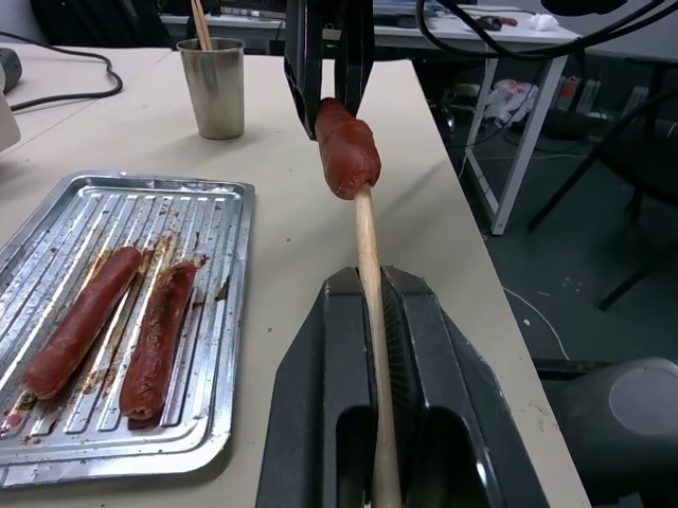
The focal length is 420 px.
From end to end, how long is the greyish-beige tapered cup? Report lengths in cm.
8
Tell me if the greyish-beige tapered cup is wider than 2.2 cm. Reply YES or NO.
YES
Find the distance between the greyish-beige tapered cup and the camera. Report lengths in cm.
39
